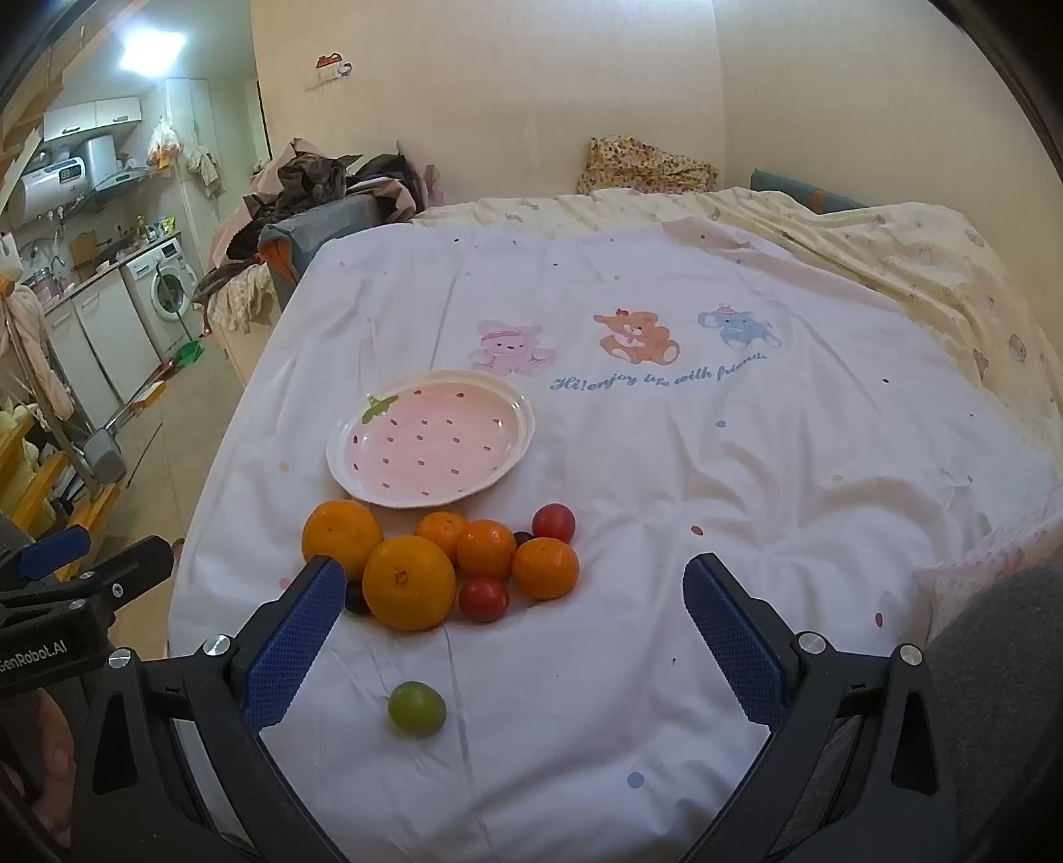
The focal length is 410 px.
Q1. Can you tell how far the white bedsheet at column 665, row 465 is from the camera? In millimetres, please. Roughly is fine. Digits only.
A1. 337

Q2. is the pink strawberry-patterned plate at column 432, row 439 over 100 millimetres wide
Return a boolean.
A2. True

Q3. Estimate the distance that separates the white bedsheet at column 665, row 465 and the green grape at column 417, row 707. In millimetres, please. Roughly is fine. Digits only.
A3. 269

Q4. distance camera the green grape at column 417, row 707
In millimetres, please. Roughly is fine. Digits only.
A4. 176

